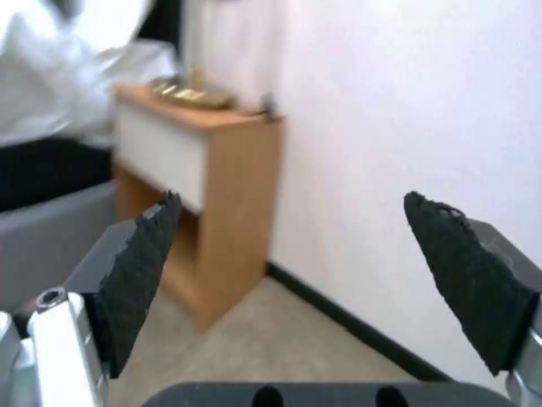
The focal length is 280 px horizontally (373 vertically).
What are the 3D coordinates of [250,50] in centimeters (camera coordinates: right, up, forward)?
(-7.1, 37.8, 91.2)

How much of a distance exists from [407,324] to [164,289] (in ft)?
2.33

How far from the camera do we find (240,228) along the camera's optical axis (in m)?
0.80

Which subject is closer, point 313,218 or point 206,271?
point 206,271

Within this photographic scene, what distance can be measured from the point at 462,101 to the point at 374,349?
55.7 cm

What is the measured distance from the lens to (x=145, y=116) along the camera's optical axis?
715 mm

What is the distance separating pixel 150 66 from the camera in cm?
96.5

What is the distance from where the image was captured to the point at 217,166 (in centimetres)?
65.9

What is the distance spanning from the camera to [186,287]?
793 mm

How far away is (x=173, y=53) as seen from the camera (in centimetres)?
104.6

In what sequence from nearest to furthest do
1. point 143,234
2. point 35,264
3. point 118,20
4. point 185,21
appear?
1. point 143,234
2. point 35,264
3. point 118,20
4. point 185,21

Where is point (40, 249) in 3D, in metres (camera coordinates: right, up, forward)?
(-0.617, -0.095, 0.731)

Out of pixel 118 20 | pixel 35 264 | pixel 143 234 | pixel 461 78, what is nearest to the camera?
pixel 143 234

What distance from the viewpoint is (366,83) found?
727 mm

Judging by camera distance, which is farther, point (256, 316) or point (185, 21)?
point (185, 21)

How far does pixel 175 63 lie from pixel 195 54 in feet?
0.26

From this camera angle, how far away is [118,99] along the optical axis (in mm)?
766

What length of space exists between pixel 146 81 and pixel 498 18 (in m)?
0.98

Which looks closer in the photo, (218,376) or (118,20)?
(218,376)

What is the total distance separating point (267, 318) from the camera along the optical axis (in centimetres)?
85.5

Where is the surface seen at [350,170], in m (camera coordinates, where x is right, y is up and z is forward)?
(0.224, 0.067, 0.787)

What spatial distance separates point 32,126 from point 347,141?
79.5 centimetres

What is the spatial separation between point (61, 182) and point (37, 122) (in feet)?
0.51
